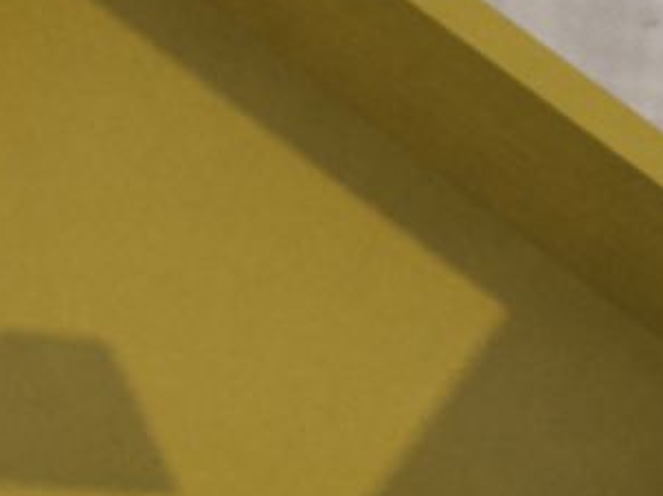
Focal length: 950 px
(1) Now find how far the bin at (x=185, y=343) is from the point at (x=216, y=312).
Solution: 0.8 centimetres
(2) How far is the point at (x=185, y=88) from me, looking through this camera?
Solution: 18.1 centimetres
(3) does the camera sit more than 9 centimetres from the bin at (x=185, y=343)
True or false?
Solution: true
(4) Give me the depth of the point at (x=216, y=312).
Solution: 17.6 centimetres
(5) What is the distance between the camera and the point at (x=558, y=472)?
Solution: 17.8 centimetres
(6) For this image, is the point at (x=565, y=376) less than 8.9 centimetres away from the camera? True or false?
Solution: false
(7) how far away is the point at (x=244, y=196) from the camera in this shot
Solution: 17.9 centimetres
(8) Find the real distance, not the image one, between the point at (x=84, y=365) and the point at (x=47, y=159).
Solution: 3.9 centimetres
